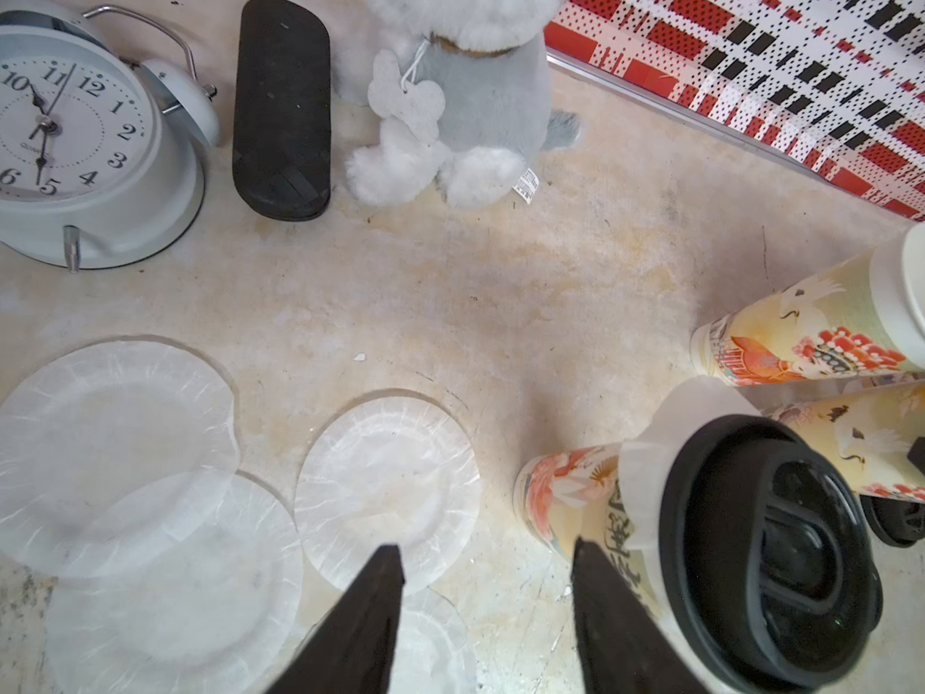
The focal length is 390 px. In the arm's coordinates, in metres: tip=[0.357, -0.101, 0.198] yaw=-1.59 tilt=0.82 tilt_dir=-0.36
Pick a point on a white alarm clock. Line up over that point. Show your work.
White alarm clock: pixel (60, 152)
Where the gripper would land: (393, 503)
Gap right in the image ~ -0.192 m
Gap up in the image ~ 0.174 m
Image right, in the arm's axes = (cos(yaw), sin(yaw)) = (cos(-1.59), sin(-1.59)) = (-0.019, -1.000)
Image up, in the arm's axes = (-sin(yaw), cos(yaw)) = (1.000, -0.019)
Move = gap right * image right + gap up * image up = -0.192 * (-0.019, -1.000) + 0.174 * (1.000, -0.019) = (0.178, 0.189) m
New position = tip + move = (0.357, -0.101) + (0.178, 0.189) = (0.535, 0.088) m
Length of the move = sqrt(0.178**2 + 0.189**2) = 0.260 m
Lined up before moving (within 0.02 m)? 0.260 >= 0.02, so no
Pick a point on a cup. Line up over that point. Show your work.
Cup: pixel (862, 427)
Where the gripper would land: (393, 503)
Gap right in the image ~ 0.309 m
Gap up in the image ~ 0.046 m
Image right, in the arm's axes = (cos(yaw), sin(yaw)) = (cos(-1.59), sin(-1.59)) = (-0.019, -1.000)
Image up, in the arm's axes = (-sin(yaw), cos(yaw)) = (1.000, -0.019)
Move = gap right * image right + gap up * image up = 0.309 * (-0.019, -1.000) + 0.046 * (1.000, -0.019) = (0.040, -0.310) m
New position = tip + move = (0.357, -0.101) + (0.040, -0.310) = (0.397, -0.411) m
Length of the move = sqrt(0.040**2 + (-0.310)**2) = 0.313 m
Lined up before moving (within 0.02 m)? 0.313 >= 0.02, so no
